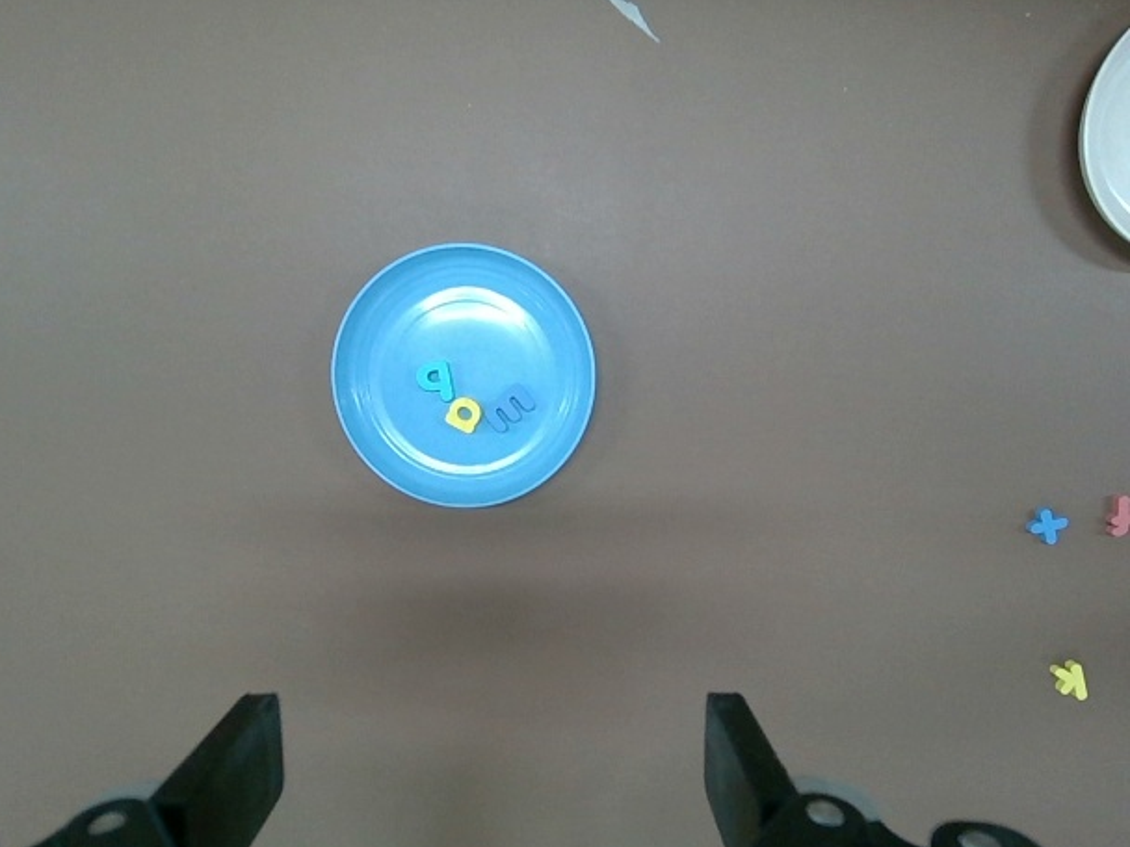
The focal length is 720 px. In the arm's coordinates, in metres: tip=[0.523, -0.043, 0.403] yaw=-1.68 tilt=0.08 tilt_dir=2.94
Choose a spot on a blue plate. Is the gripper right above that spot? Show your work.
Blue plate: at (389, 450)
Going straight down, the gripper lands at: (531, 433)
Error right in the image ≈ -0.110 m
Error up in the image ≈ -0.010 m
Image right, in the arm's axes = (cos(yaw), sin(yaw)) = (cos(-1.68), sin(-1.68)) = (-0.109, -0.994)
Image up, in the arm's axes = (-sin(yaw), cos(yaw)) = (0.994, -0.109)
Move = error right × image right + error up × image up = -0.110 × (-0.109, -0.994) + (-0.010) × (0.994, -0.109) = (0.002, 0.110) m
Goal = tip + move = (0.523, -0.043) + (0.002, 0.110) = (0.525, 0.067) m
Distance to move = √(0.002² + 0.110²) = 0.110 m
Lined up (within 0.02 m)? 0.110 ≥ 0.02, so no
